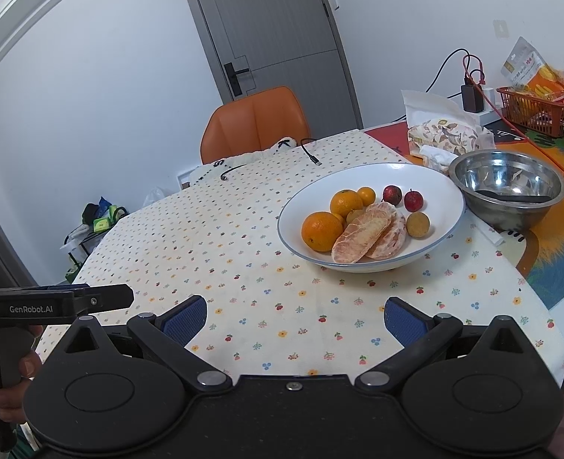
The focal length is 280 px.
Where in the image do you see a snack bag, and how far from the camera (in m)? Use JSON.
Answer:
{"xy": [442, 135], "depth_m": 0.362}

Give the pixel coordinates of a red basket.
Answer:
[535,106]

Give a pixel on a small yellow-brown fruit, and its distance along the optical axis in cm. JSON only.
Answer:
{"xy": [418, 225], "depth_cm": 25.0}

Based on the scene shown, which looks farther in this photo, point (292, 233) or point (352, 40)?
point (352, 40)

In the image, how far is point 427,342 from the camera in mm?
65

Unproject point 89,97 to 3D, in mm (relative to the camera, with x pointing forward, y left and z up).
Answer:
(1474, 1395, 944)

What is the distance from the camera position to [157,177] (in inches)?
73.02

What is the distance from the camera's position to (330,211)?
12.94 inches

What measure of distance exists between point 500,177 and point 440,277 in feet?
0.572

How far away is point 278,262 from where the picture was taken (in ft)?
1.043

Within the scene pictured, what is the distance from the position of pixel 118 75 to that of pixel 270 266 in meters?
1.945

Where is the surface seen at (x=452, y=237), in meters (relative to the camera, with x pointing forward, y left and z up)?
(0.248, -0.176, -0.008)

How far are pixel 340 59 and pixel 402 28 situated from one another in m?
0.806

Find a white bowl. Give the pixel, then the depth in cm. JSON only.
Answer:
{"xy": [449, 195], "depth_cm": 26.1}

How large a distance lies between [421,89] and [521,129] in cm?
67.6

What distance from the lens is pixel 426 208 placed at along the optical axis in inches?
11.44

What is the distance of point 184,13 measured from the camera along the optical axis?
133.2 cm

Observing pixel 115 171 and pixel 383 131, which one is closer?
pixel 383 131

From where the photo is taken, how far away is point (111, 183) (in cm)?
180.4

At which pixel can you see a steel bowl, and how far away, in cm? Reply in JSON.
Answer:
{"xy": [507, 192], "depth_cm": 25.6}

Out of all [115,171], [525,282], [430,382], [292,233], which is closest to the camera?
[430,382]

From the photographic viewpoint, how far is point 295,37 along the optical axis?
4.991 ft
